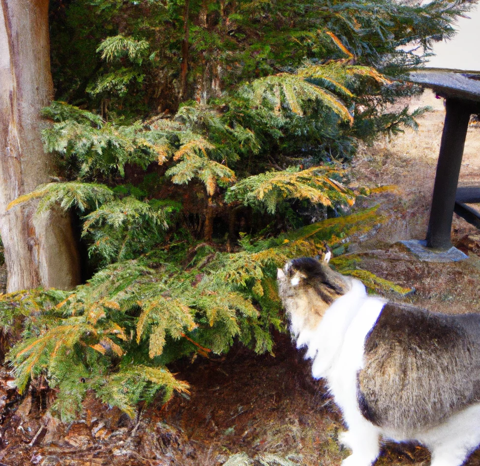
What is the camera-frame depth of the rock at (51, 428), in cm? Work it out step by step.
Opposite edges: (51, 415), (44, 444)
Physical size across the view ≈ 21.1 cm
Apparent size = √((51 − 44)² + (444 − 415)²) = 30 px
Focal length ≈ 350 px
Distance = focal length × physical size ÷ apparent size = 350 × 21.1 ÷ 30 = 246.2 cm
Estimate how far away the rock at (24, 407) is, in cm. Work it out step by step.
Opposite edges: (31, 393), (18, 416)
Physical size across the view ≈ 19.8 cm
Apparent size = √((31 − 18)² + (416 − 393)²) = 26 px
Distance = focal length × physical size ÷ apparent size = 350 × 19.8 ÷ 26 = 266.5 cm
